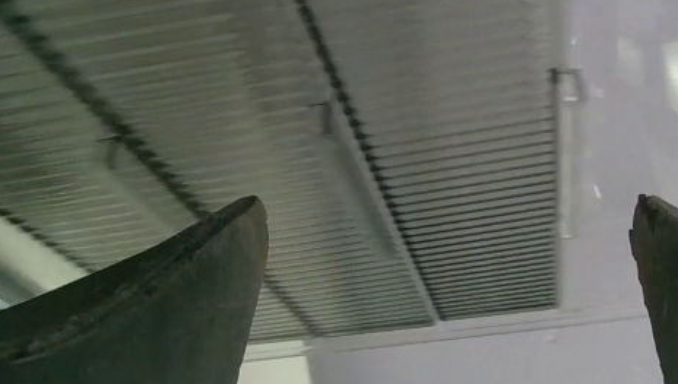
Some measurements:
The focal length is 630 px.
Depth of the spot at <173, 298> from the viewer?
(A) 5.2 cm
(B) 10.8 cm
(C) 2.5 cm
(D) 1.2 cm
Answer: B
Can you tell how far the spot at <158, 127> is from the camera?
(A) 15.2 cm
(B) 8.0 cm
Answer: A
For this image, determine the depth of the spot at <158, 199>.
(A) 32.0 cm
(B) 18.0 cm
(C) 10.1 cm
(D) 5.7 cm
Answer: B
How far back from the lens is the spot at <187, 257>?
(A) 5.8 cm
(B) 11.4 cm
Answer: B
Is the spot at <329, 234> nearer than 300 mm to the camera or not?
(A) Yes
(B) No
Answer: A
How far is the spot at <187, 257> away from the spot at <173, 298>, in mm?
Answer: 8 mm.
